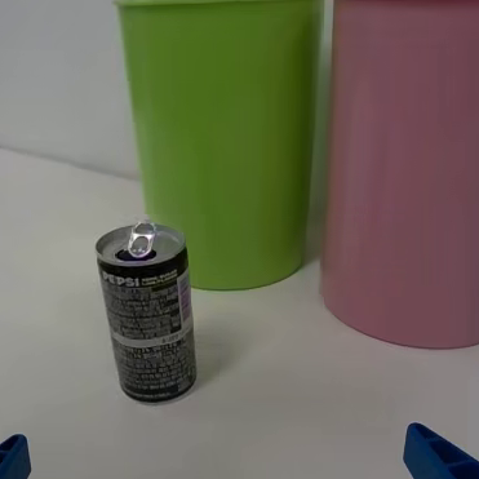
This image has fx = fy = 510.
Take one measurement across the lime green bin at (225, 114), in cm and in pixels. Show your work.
Actual span ≈ 14.0 cm
Edge pixels: (137, 144), (311, 139)
Span in pixels = √((311 − 137)² + (144 − 139)²) = 174 px
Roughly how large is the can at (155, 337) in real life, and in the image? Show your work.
Actual span ≈ 11.2 cm
Edge pixels: (137, 223), (165, 400)
Span in pixels = √((165 − 137)² + (400 − 223)²) = 179 px
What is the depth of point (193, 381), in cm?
33.6
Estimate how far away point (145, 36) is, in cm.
34.3
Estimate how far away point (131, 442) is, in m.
0.30
